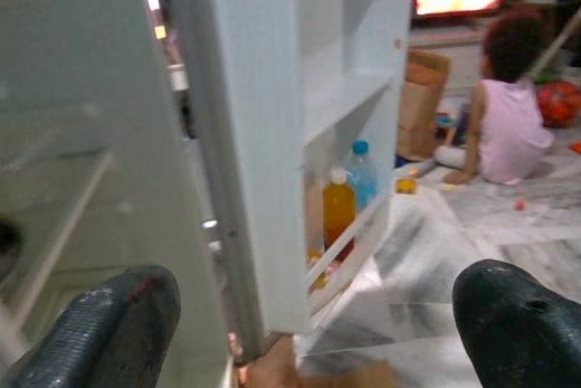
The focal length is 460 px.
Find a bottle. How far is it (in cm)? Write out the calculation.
Pixel: (361, 173)
Edge pixels: (353, 142), (368, 202)
Size in the image = sqrt((368 - 353)^2 + (202 - 142)^2) = 62 px
Actual size: about 12.1 cm
Distance from the camera = focal length * actual size / size in the image = 460 * 12.1 / 62 = 89.8 cm
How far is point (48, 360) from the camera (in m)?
0.062
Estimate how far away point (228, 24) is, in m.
0.480
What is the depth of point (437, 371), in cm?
99.3
